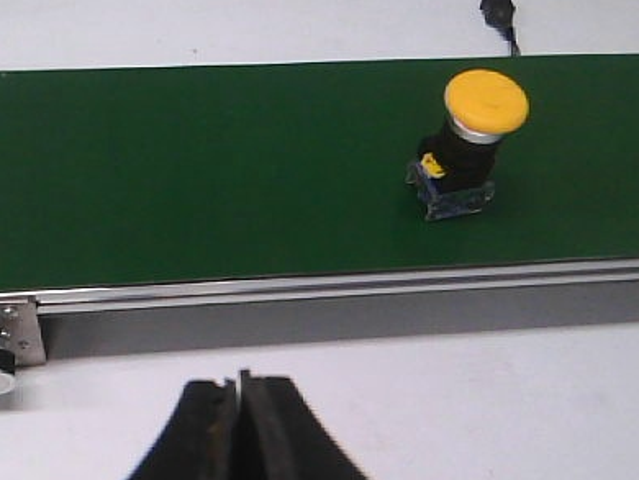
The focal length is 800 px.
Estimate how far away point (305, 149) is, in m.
0.438
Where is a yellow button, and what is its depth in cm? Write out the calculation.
Pixel: (485, 102)
Opposite edges: (444, 101), (526, 101)
Span in the image = 526 - 444 = 82 px
True span ≈ 3.7 cm
Depth = focal length * true span / span in the image = 800 * 3.7 / 82 = 36.1 cm
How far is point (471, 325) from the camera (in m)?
0.466
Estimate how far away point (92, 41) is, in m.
0.573
